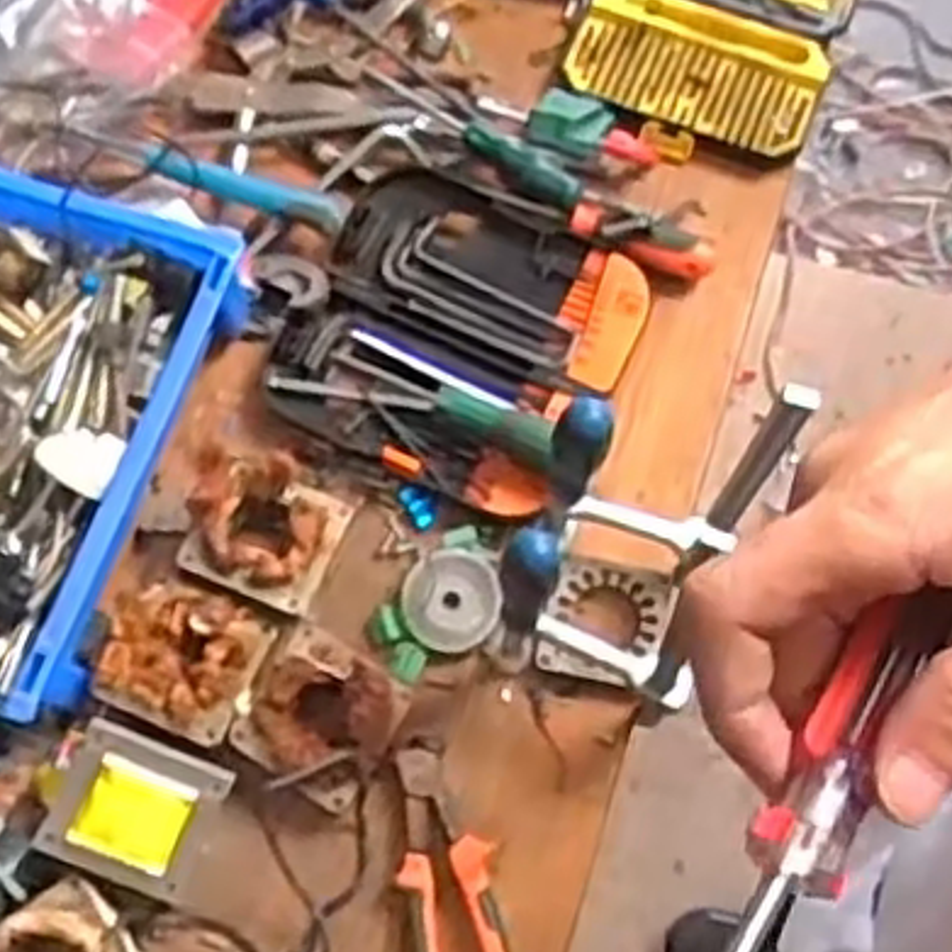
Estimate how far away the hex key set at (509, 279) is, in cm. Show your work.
Edge pixels: (344, 222), (639, 339)
Physical size ≈ 21.7 cm
Apparent size = √((639 − 344)² + (339 − 222)²) = 317 px
Focal length ≈ 1360 px
Distance from the camera = focal length × physical size / apparent size = 1360 × 21.7 / 317 = 93.1 cm
